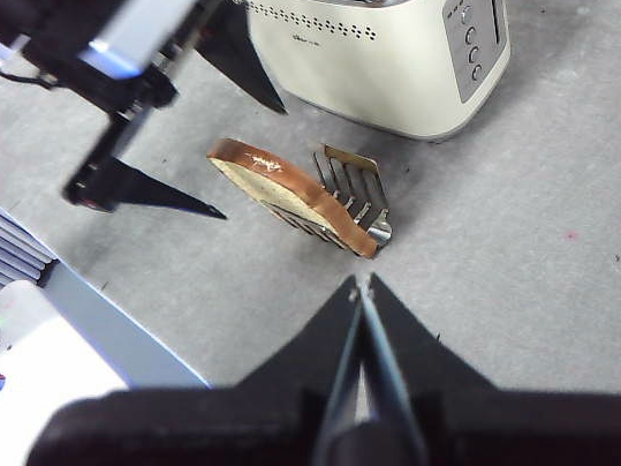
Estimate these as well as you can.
Operator: In the direction the gripper is pointing, how far off is the bread at (270, 180)? Tell me briefly.
Robot: That'd be 23.1 cm.
Operator: How far are the fingers' ends from the toaster at (378, 13)? Tell me briefly.
Robot: approx 29.6 cm
Operator: Which way, and how far, should the hand shift sideways to be centered on the bread at (270, 180)? Tell me briefly.
Robot: Roughly 6.4 cm to the left for the bread at (270, 180).
